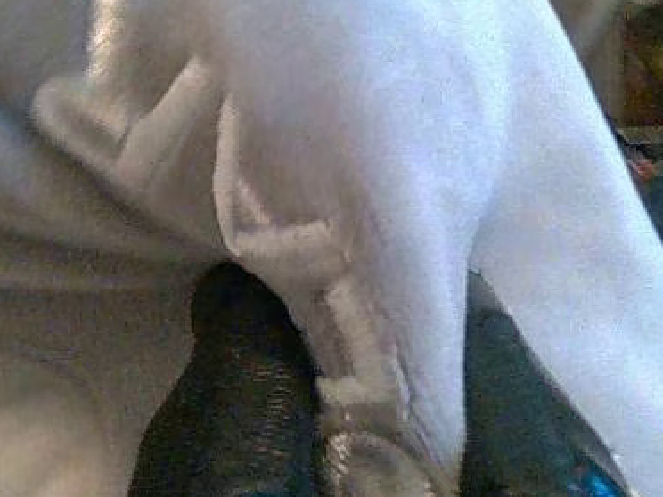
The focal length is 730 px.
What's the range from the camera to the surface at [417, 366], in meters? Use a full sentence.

From where the picture was taken, the surface at [417, 366] is about 0.062 m away.

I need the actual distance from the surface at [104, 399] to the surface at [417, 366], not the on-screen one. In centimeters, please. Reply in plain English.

Straight-line distance, the surface at [104, 399] to the surface at [417, 366]: 6.4 cm.

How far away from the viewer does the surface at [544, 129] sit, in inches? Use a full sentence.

The distance between the lens and the surface at [544, 129] is 4.0 in.

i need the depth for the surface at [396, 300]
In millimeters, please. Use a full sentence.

From the viewpoint of this photo, the surface at [396, 300] is 63 mm away.

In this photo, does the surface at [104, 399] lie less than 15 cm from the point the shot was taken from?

yep

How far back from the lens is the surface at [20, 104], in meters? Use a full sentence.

From where the picture was taken, the surface at [20, 104] is about 0.070 m away.

